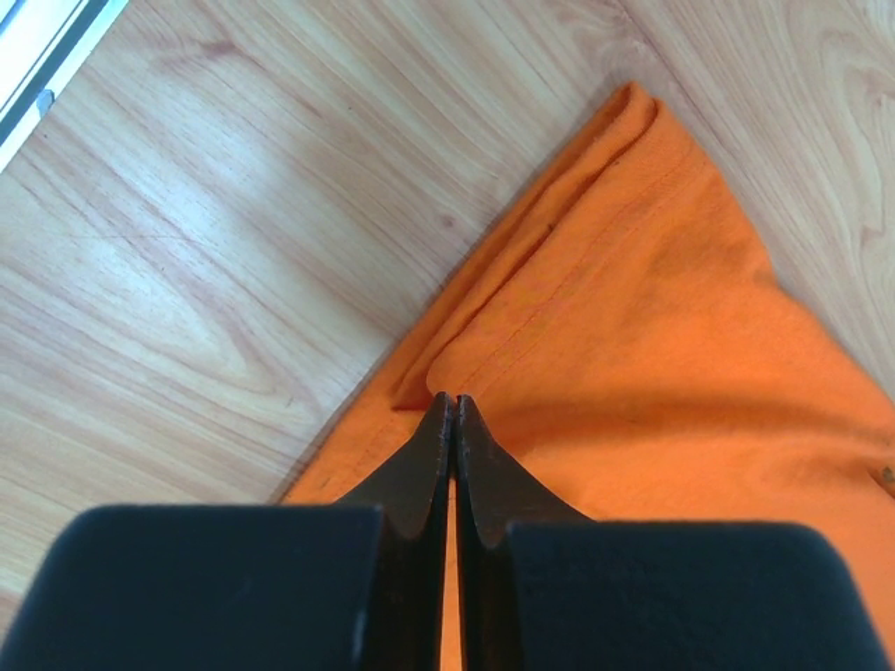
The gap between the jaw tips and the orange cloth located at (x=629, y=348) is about 0.066m.
